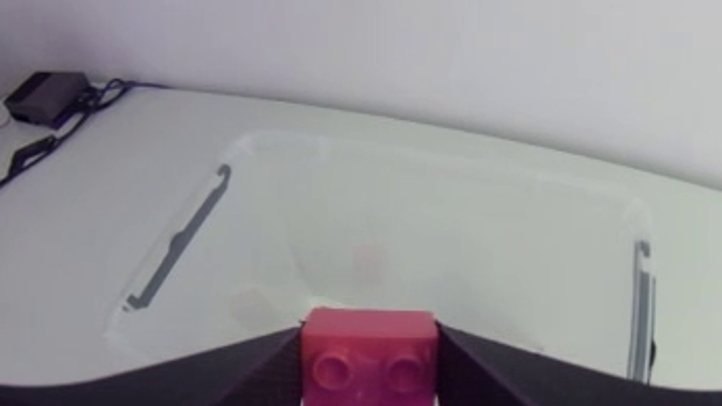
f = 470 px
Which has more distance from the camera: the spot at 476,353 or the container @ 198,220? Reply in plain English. Checking the container @ 198,220 against the spot at 476,353, the farther from the camera turns out to be the container @ 198,220.
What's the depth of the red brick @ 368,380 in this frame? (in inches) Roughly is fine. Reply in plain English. Relative to the camera, the red brick @ 368,380 sits at a depth of 4 inches.
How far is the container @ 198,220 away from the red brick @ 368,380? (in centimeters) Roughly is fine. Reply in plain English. Taking depth into account, the container @ 198,220 and the red brick @ 368,380 are 24 centimeters apart.
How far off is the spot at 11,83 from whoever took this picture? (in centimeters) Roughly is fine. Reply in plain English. From where the picture was taken, the spot at 11,83 is about 106 centimeters away.
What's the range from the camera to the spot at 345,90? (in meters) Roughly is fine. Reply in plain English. In camera coordinates, the spot at 345,90 has a depth of 0.61 meters.
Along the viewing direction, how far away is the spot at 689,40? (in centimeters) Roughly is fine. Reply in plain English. The camera sees the spot at 689,40 at a depth of 34 centimeters.
